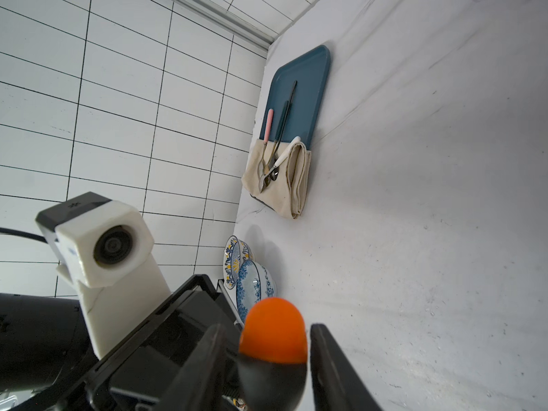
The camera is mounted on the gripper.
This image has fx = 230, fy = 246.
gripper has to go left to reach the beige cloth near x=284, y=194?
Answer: no
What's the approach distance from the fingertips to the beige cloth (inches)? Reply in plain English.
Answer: About 14.5 inches along the axis.
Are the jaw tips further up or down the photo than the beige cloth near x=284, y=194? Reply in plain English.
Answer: In the photo, the jaw tips appear further down.
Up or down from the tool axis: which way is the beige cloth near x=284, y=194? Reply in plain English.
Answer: Move down.
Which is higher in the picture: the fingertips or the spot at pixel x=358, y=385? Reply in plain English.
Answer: The fingertips are higher in the picture.
